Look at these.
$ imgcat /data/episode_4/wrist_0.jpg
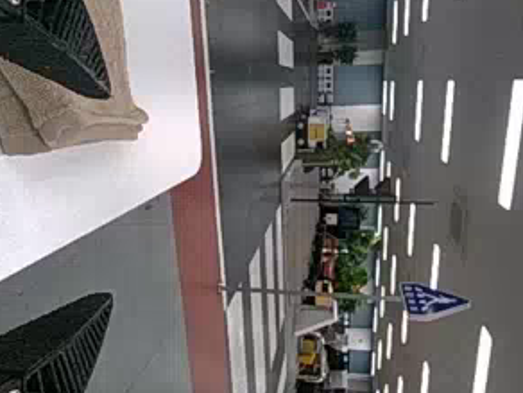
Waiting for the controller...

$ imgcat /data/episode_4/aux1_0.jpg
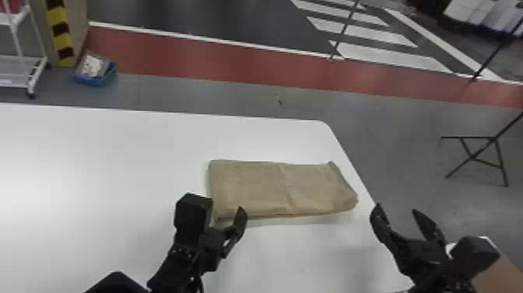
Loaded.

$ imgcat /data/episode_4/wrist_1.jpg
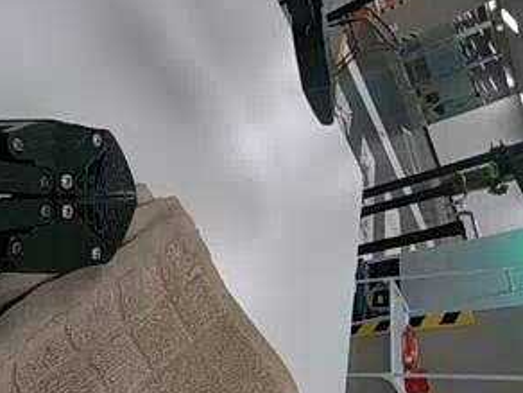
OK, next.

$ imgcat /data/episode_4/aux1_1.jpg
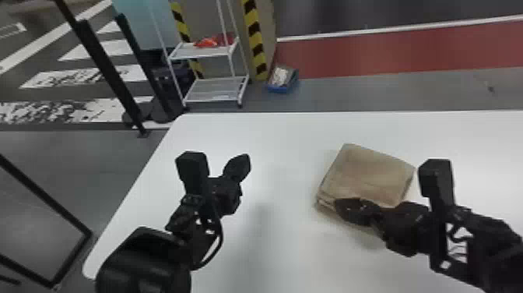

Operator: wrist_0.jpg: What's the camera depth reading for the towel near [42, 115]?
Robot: 0.8 feet.
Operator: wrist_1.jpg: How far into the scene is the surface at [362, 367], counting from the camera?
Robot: Approximately 7.1 feet.
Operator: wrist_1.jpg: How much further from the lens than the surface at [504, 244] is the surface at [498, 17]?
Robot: 14.8 feet, approximately.
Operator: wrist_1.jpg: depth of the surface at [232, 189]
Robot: Close to 1.3 feet.
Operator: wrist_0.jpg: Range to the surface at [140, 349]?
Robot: The depth is 6.9 feet.
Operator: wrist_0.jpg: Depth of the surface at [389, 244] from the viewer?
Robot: Estimated at 39.9 feet.
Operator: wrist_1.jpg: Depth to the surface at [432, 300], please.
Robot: That's 7.3 feet.
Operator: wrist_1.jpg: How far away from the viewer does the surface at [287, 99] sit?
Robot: Its depth is about 1.9 feet.
